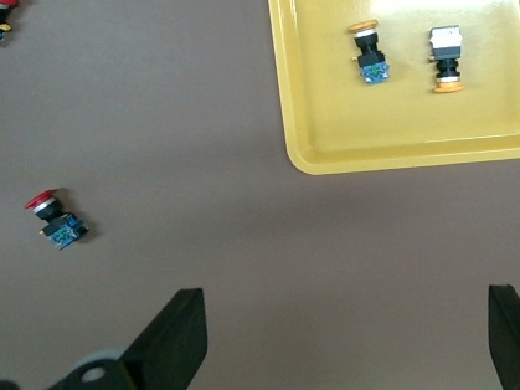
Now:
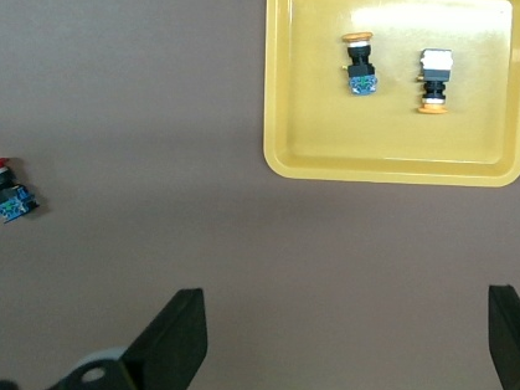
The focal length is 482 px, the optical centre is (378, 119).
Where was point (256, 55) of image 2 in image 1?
[267, 59]
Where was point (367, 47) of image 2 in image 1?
[374, 35]
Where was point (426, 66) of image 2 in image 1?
[435, 45]
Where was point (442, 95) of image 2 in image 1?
[456, 72]
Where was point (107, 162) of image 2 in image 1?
[143, 181]
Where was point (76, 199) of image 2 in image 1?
[120, 220]
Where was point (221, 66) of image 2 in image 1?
[235, 74]
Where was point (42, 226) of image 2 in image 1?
[94, 249]
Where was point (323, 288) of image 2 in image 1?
[364, 279]
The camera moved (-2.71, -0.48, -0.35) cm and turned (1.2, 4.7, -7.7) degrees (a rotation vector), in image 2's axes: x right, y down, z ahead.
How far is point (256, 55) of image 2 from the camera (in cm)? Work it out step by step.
In image 1: (267, 59)
Lens distortion: small
With the camera's turn undone = (267, 59) rotated by (-1.2, -4.7, 7.7) degrees = (234, 51)
Disparity in x = 234 − 256 = -22 px
Pixels from centre = 234 − 378 = -144 px
Depth = (focal length × move right − pixels from centre × move ahead) ÷ disparity = (482 × (-2.71) − (-144) × (-0.35)) ÷ (-22) = (-1306.22 − 50.4) ÷ (-22) = -1356.62 ÷ (-22) = 61.7 cm
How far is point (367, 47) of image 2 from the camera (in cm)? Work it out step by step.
In image 1: (374, 35)
Lens distortion: small
With the camera's turn undone = (374, 35) rotated by (-1.2, -4.7, 7.7) degrees = (345, 43)
Disparity in x = 345 − 367 = -22 px
Pixels from centre = 345 − 378 = -33 px
Depth = (focal length × move right − pixels from centre × move ahead) ÷ disparity = (482 × (-2.71) − (-33) × (-0.35)) ÷ (-22) = (-1306.22 − 11.55) ÷ (-22) = -1317.77 ÷ (-22) = 59.9 cm
